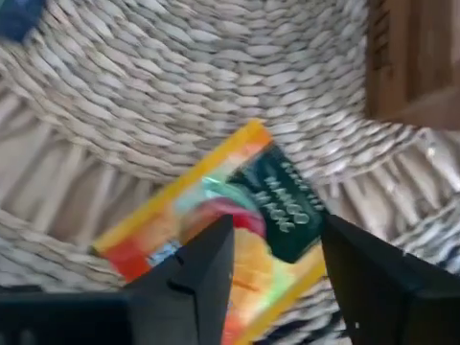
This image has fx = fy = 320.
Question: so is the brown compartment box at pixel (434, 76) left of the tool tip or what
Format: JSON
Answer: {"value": false}

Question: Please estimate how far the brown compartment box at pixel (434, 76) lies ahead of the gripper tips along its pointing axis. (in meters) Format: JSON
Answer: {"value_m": 0.005}

